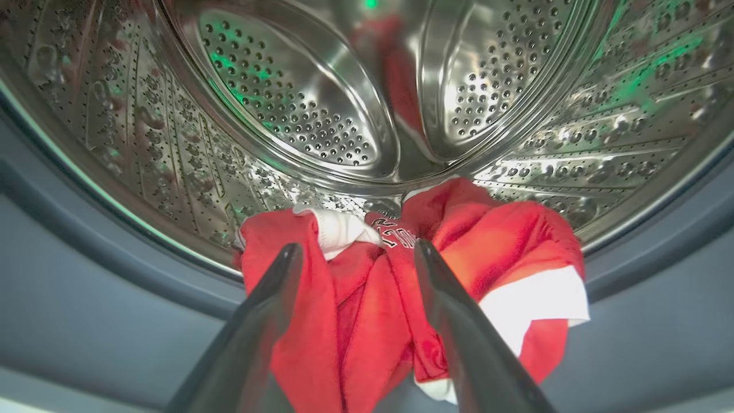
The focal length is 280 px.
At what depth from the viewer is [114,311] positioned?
121 mm

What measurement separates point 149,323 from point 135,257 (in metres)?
0.039

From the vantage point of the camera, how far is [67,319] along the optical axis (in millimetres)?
108

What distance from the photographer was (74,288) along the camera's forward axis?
0.116 m

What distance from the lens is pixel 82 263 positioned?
0.409ft

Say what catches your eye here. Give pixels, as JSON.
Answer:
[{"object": "clothes", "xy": [493, 241]}]

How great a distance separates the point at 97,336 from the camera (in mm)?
111

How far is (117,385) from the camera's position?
10.4cm

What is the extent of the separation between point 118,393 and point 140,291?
0.048 m

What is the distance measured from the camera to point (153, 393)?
10.8cm

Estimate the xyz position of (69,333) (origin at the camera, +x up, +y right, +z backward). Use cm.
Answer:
(-4.5, -11.9, -10.5)

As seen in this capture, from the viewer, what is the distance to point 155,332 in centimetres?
12.5

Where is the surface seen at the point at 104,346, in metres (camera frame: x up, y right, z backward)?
(-0.052, -0.108, -0.110)
